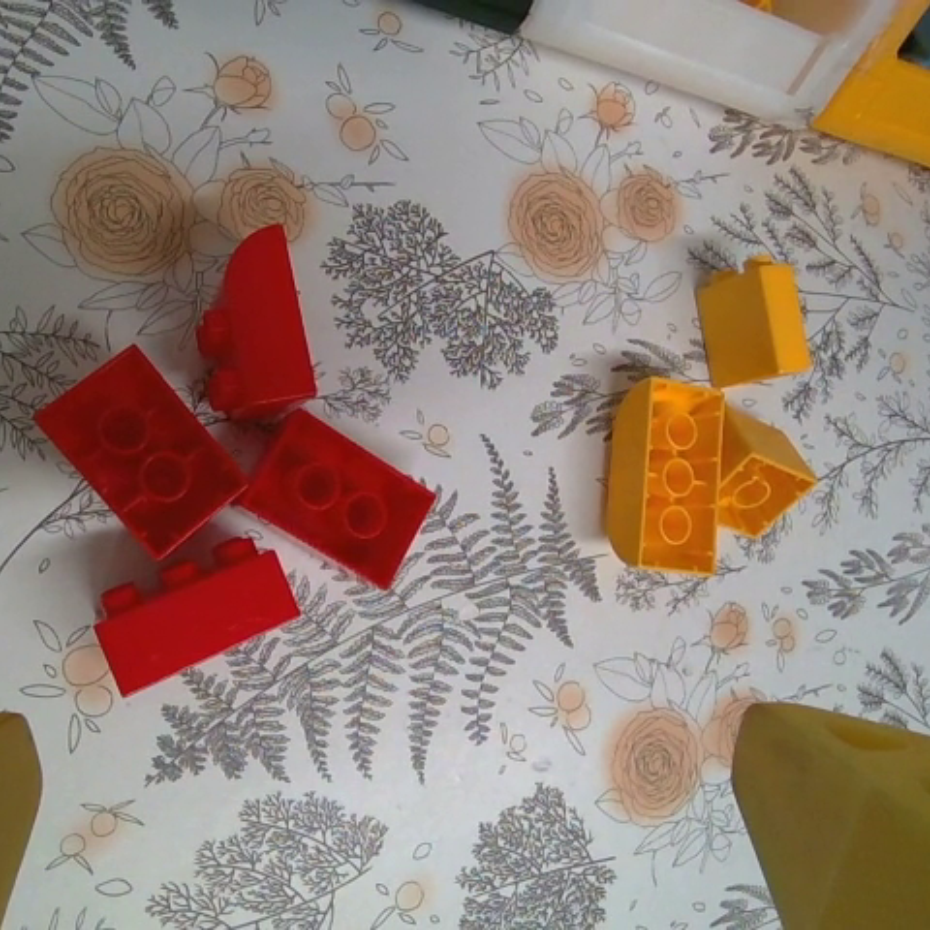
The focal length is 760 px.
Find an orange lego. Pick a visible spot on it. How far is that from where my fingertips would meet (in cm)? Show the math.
Where the fingertips would meet: pixel (385, 742), depth ~ 9.4 cm
Orange lego: pixel (667, 425), depth ~ 25.3 cm
Ahead = object depth - fingertip depth = 25.3 - 9.4 = 15.9 cm
Right of the fingertips ~ 9.8 cm
Down from the fingertips ~ -4.8 cm
Total distance = sqrt(ahead**2 + right**2 + down**2) = sqrt(15.9**2 + 9.8**2 + (-4.8)**2) = 19.3 cm
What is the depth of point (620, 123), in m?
0.28
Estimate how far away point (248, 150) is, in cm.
23.4
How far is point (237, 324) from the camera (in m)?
0.20
